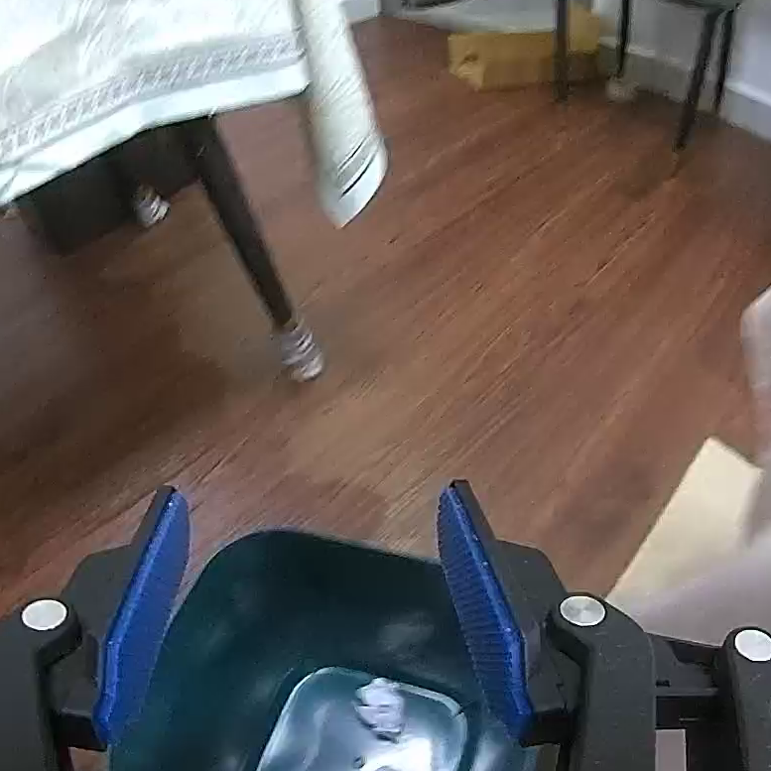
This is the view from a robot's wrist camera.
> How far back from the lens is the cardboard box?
1.445 m.
